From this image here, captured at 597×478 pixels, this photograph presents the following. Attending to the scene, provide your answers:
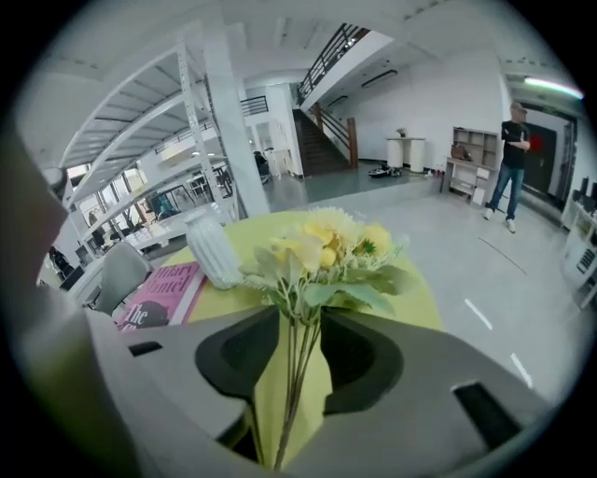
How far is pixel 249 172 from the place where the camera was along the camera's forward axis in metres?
1.23

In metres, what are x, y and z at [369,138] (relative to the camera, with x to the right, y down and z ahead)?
(2.245, -3.107, 3.676)

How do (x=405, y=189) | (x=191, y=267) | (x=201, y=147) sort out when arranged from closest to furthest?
(x=191, y=267), (x=201, y=147), (x=405, y=189)

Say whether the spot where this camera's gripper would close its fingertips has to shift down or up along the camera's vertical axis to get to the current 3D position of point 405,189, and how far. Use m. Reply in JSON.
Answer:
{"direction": "up", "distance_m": 0.798}

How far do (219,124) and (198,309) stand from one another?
4.716 ft

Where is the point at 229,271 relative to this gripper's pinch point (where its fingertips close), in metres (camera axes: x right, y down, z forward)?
(-0.103, 0.003, 0.100)

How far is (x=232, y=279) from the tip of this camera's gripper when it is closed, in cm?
14.7

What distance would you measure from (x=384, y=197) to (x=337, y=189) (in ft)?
2.41

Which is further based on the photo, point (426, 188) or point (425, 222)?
point (426, 188)

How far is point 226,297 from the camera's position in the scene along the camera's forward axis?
204 mm

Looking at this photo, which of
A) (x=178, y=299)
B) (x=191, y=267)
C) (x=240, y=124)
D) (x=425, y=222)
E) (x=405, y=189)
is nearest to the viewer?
(x=178, y=299)

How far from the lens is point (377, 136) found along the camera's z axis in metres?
3.37

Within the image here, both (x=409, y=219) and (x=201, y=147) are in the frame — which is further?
(x=409, y=219)

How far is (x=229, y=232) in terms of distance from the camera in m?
0.41

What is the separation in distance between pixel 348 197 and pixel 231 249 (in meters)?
1.83

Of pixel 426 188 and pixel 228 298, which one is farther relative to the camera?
pixel 426 188

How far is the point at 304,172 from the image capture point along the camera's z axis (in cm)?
333.5

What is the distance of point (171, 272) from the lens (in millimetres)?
227

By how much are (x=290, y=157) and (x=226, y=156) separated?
9.167 ft

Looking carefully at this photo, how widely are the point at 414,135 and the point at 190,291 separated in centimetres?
433.2

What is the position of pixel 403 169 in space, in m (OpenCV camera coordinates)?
(2.459, -1.577, 2.694)

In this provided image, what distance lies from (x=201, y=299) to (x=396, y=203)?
2.57 metres

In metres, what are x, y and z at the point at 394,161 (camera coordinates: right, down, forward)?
(2.391, -1.897, 2.908)

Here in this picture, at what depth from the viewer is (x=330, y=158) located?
11.895 ft

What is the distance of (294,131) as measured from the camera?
8.976 feet

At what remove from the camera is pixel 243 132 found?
3.404 feet

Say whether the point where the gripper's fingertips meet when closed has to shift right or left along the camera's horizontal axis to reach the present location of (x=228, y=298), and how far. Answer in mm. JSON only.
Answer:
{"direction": "left", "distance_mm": 108}
